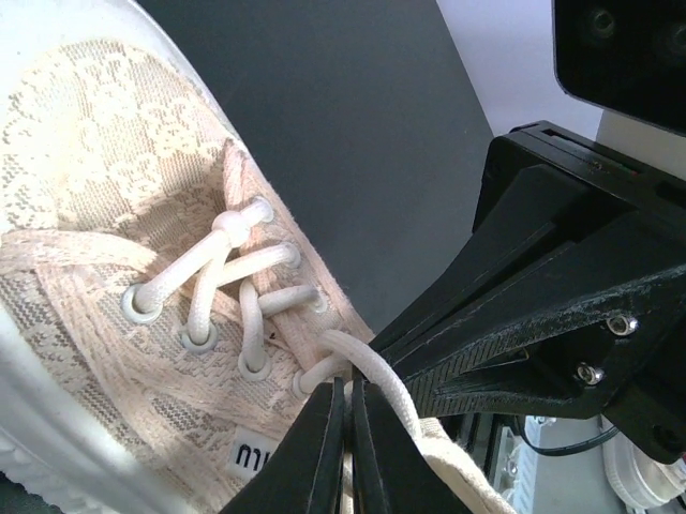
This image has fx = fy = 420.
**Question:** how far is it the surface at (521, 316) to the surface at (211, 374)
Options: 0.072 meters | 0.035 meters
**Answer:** 0.072 meters

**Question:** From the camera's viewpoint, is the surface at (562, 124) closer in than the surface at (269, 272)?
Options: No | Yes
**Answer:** No

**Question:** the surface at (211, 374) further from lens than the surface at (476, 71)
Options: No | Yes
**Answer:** No

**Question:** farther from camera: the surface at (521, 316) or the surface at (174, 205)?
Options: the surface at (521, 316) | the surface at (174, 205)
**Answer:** the surface at (174, 205)

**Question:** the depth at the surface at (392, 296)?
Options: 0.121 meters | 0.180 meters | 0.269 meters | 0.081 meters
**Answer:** 0.269 meters

